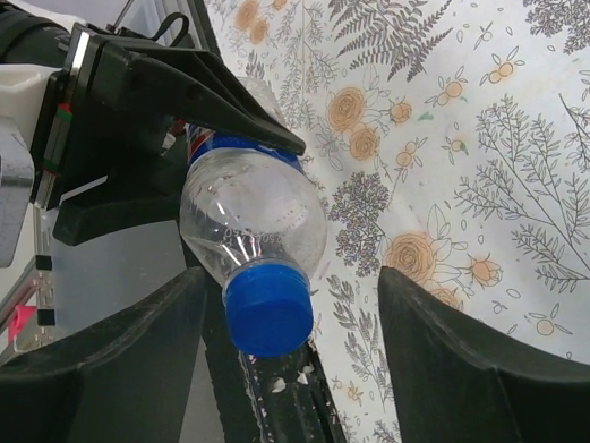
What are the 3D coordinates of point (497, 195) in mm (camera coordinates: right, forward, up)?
(133, 289, 17)

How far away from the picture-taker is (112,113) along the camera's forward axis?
0.646 ft

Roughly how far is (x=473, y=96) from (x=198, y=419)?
397 millimetres

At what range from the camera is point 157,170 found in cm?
24.4

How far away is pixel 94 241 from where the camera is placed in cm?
70.2

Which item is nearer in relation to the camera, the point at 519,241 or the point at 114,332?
the point at 114,332

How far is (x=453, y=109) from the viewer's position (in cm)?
32.0

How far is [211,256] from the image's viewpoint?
7.10 inches

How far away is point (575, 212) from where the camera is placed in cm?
25.7

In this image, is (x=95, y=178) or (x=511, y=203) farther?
(x=511, y=203)

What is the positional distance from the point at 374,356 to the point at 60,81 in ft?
0.88

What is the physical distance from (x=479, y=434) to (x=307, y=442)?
1.101ft

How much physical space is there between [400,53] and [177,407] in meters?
0.33

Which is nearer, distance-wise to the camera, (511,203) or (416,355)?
(416,355)

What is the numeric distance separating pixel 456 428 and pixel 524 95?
27.1cm

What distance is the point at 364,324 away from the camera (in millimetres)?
343

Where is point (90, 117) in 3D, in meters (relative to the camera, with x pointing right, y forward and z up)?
(-0.085, 0.183, 0.043)

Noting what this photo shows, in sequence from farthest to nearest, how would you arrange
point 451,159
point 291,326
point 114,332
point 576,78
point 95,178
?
1. point 451,159
2. point 576,78
3. point 95,178
4. point 291,326
5. point 114,332

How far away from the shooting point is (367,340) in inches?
13.32

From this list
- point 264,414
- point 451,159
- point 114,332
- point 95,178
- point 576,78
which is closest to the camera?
point 114,332

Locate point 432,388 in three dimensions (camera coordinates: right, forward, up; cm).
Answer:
(2.7, 8.9, -3.3)

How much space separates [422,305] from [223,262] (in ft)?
0.29

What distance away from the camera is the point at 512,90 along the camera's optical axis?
0.29 meters
